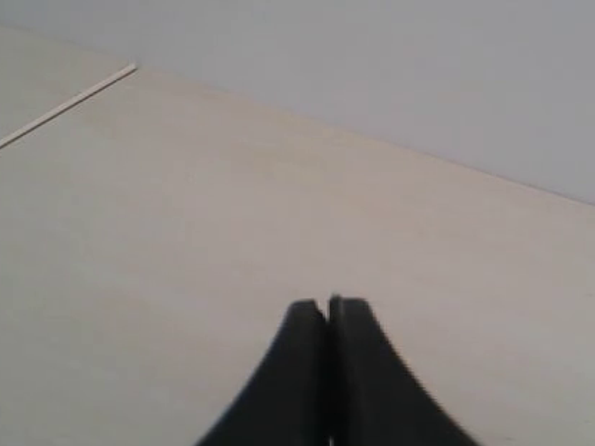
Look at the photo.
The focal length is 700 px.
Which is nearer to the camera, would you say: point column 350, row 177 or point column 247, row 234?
Point column 247, row 234 is nearer the lens.
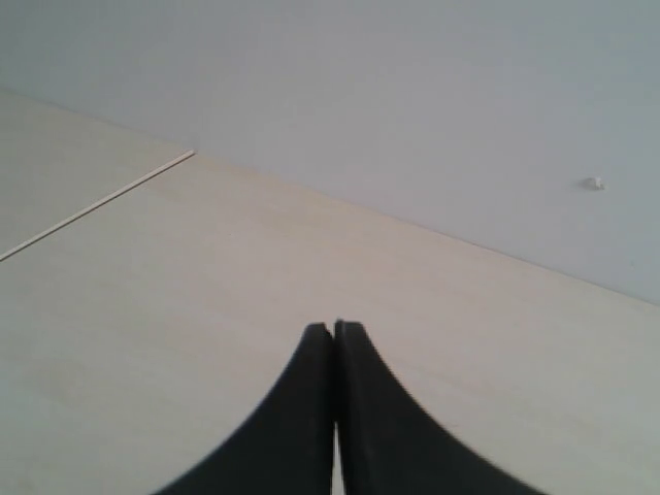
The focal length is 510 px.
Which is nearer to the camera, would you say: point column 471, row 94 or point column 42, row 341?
Point column 42, row 341 is nearer the lens.
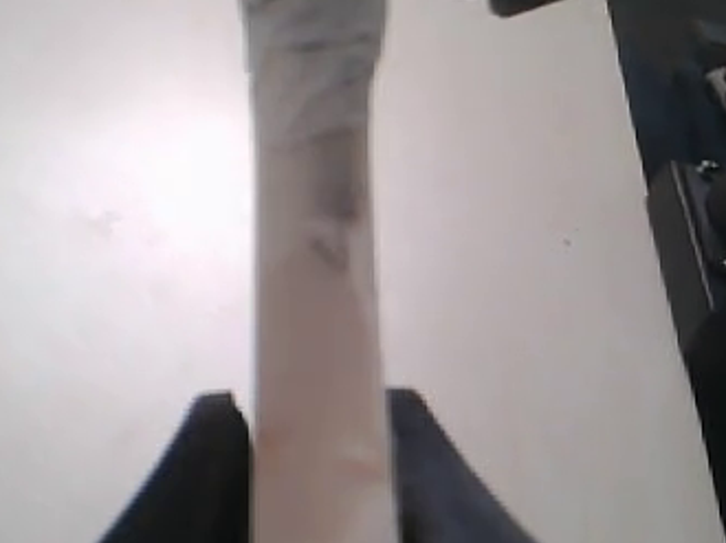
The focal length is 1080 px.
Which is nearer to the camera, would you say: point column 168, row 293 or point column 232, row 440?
Point column 232, row 440 is nearer the lens.
